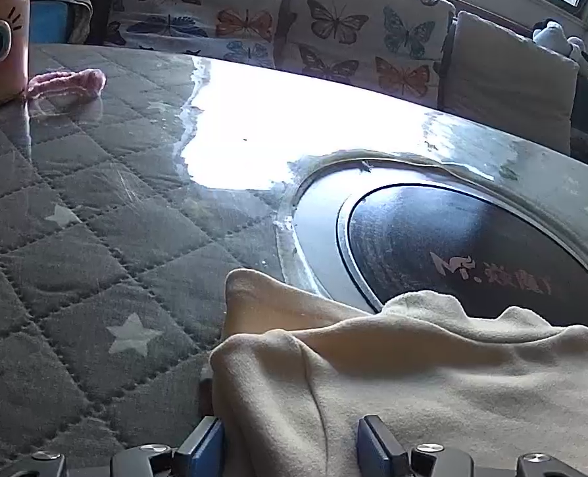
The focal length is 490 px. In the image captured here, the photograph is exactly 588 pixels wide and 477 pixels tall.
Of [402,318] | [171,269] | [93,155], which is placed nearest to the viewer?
[402,318]

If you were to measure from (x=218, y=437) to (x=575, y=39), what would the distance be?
8.174ft

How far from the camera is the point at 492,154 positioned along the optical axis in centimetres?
52.4

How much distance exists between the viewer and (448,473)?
86 millimetres

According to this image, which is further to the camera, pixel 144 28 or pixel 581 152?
pixel 581 152

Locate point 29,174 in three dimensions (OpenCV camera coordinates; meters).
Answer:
(-0.170, -0.047, 0.283)

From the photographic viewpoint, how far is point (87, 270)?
22.5 centimetres

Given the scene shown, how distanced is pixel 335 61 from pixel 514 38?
759 millimetres

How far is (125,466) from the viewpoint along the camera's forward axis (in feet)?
0.288

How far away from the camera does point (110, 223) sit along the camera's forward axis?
0.259 metres

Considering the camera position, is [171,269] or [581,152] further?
[581,152]

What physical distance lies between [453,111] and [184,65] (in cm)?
152.5

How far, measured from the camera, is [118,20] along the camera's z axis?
1535 mm

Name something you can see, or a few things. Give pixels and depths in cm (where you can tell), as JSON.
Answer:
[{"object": "pink cord", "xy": [66, 81]}, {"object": "cream garment", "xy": [454, 387], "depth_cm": 19.3}]

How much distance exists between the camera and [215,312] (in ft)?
0.729

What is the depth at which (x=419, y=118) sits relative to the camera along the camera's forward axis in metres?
0.558

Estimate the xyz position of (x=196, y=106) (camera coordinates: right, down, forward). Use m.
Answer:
(-0.087, -0.120, 0.424)

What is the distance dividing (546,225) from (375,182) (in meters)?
0.177
